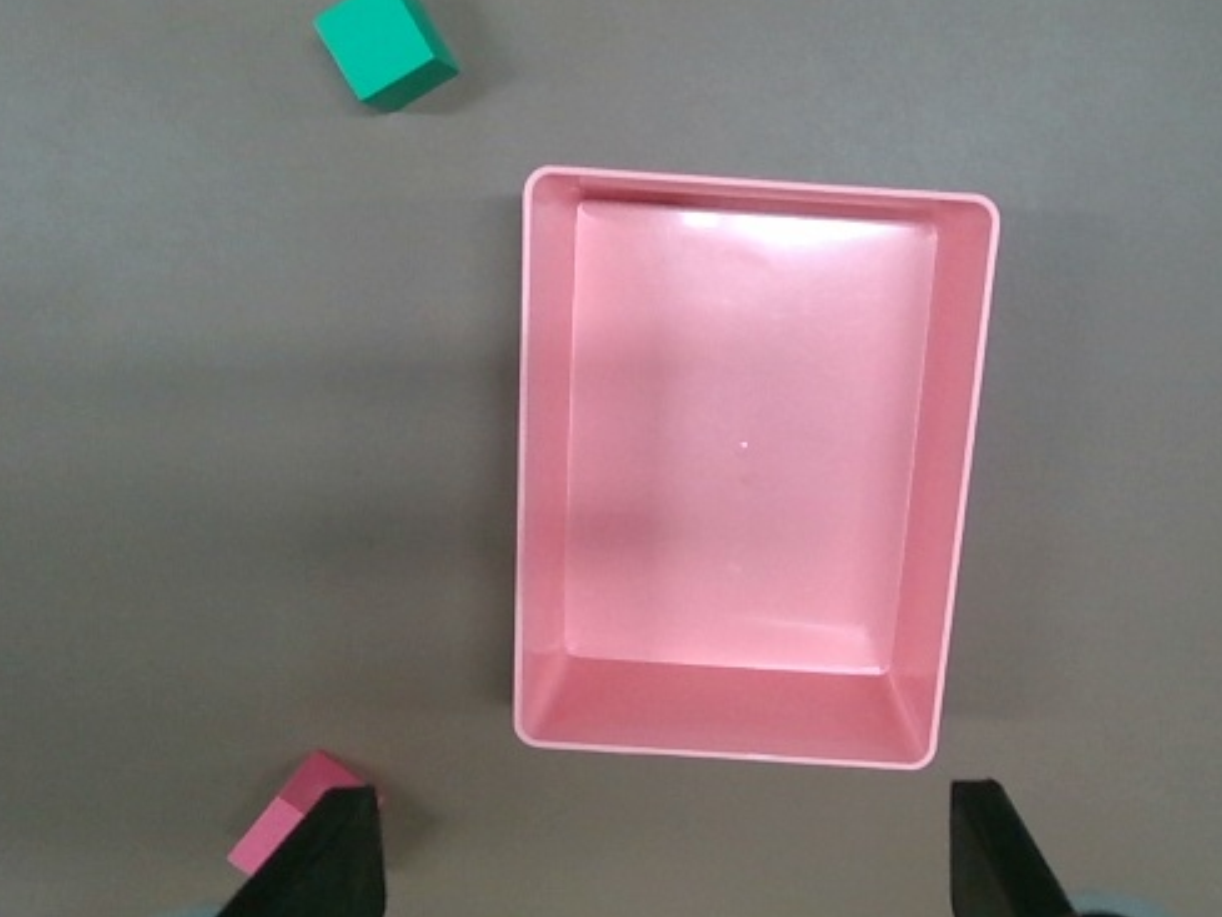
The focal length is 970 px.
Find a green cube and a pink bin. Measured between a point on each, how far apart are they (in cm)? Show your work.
Green cube: at (393, 58), depth ≈ 52.1 cm
Pink bin: at (750, 366), depth ≈ 60.3 cm
Gap across the image ≈ 25.3 cm
Depth gap = 60.3 − 52.1 = 8.2 cm
Distance = √(gap across the image² + depth gap²) = √(25.3² + 8.2²) = 26.6 cm
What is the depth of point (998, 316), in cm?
59.4
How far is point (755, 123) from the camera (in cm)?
57.1
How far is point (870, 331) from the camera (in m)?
0.598
